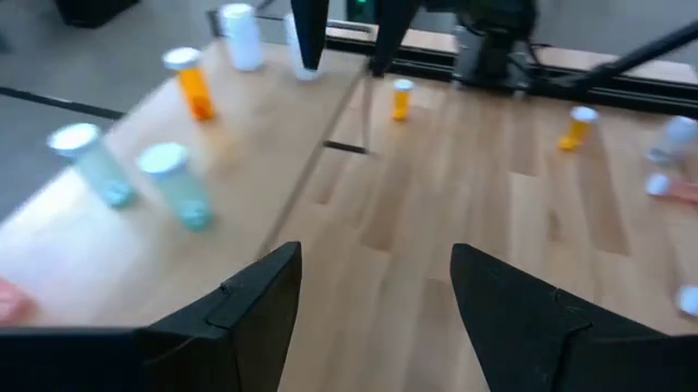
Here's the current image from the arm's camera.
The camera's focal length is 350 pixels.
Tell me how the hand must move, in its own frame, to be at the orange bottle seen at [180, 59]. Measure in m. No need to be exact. 0.15 m left, then 0.07 m up, then 0.22 m forward
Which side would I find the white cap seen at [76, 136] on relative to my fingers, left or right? left
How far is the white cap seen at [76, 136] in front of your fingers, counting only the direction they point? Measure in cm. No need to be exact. about 13 cm
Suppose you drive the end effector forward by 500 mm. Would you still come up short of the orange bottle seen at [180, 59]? no
